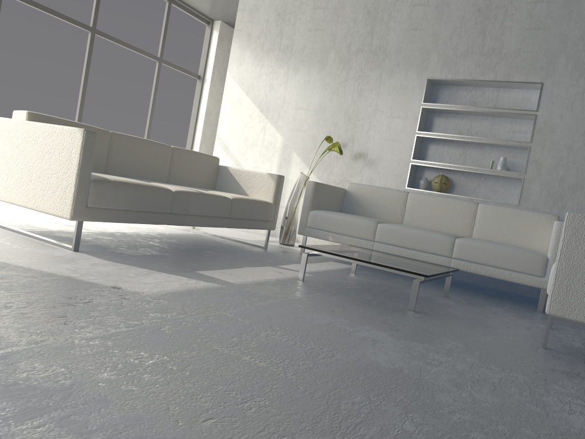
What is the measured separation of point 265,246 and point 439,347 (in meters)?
2.25

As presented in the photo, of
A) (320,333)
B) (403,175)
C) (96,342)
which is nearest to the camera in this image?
(96,342)

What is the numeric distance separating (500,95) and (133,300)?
12.3 feet

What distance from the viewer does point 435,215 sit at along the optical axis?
4.12m

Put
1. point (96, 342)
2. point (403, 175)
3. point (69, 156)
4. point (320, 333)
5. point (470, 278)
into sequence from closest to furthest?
point (96, 342), point (320, 333), point (69, 156), point (470, 278), point (403, 175)

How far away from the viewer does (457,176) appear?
4490 millimetres

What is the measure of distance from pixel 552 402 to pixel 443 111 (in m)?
3.43

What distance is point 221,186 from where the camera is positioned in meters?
4.20

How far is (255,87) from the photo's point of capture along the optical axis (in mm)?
5334

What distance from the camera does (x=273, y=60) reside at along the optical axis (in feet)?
17.2

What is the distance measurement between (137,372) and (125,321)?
39cm

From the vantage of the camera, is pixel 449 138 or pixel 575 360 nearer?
pixel 575 360

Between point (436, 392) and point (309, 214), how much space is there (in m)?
2.69

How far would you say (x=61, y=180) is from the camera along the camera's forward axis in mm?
2441

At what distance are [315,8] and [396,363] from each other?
4281mm

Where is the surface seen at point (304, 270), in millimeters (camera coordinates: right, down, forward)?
(68, 278, 2784)

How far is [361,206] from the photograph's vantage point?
4438 mm

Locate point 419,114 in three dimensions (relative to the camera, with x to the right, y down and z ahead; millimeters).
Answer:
(1119, -923, 4461)

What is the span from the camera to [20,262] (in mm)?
2035

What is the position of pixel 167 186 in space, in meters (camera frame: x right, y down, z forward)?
(-0.76, -0.20, 3.08)

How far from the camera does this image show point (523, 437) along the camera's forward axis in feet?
3.87

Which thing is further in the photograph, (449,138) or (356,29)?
(356,29)
